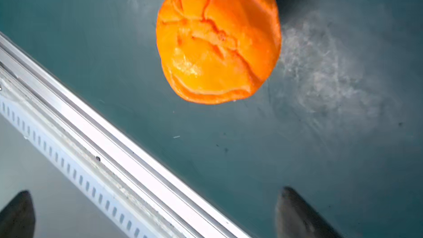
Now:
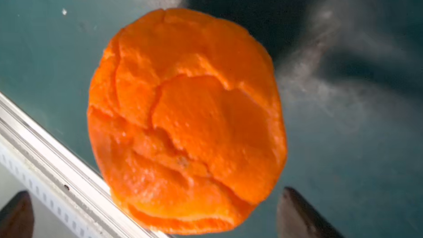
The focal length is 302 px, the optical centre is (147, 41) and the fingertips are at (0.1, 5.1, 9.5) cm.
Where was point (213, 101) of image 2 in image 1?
[239, 4]
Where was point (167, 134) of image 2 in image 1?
[213, 22]
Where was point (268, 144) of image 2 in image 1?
[270, 32]
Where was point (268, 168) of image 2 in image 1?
[270, 47]
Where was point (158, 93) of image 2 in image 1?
out of view
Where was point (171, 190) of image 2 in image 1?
[213, 60]
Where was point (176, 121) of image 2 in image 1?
[219, 13]
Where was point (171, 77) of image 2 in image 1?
out of view
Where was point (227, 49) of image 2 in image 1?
out of view
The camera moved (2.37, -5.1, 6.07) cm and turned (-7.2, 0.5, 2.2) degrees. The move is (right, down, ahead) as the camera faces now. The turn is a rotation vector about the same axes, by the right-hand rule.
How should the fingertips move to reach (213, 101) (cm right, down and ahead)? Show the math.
In image 1: (239, 4)
Lens distortion: small
With the camera's turn undone = (239, 4) rotated by (7.2, -0.5, -2.2) degrees = (236, -39)
Shift in y = -39 - 101 = -140 px
Pixels from centre = -39 - 41 = -80 px
Depth = (focal length * move down - pixels from centre * move ahead) / shift = (302 * (-5.1) - (-80) * 6.07) / (-140) = (-1540.2 - (-485.6)) / (-140) = -1054.6 / (-140) = 7.5 cm
Right of the camera = (x - centre x) * depth / focal length = (213 - 147) * 7.5 / 302 = 1.6 cm
Down from the camera = (y - centre y) * depth / focal length = (101 - 41) * 7.5 / 302 = 1.5 cm
Offset = (right, down, depth) - fingertips = (1.6, 1.5, 7.5) - (0.1, 5.1, 9.5) = (1.5, -3.6, -2.0) cm
Between the fingers? no
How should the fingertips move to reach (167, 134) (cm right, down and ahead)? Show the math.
In image 1: (213, 22)
Lens distortion: small
With the camera's turn undone = (213, 22) rotated by (7.2, -0.5, -2.2) degrees = (210, -19)
Shift in y = -19 - 134 = -153 px
Pixels from centre = -19 - 41 = -60 px
Depth = (focal length * move down - pixels from centre * move ahead) / shift = (302 * (-5.1) - (-60) * 6.07) / (-153) = (-1540.2 - (-364.2)) / (-153) = -1176 / (-153) = 7.7 cm
Right of the camera: about 0.5 cm
Down from the camera: about 2.2 cm
Offset = (right, down, depth) - fingertips = (0.5, 2.2, 7.7) - (0.1, 5.1, 9.5) = (0.4, -2.9, -1.8) cm
Between the fingers? no
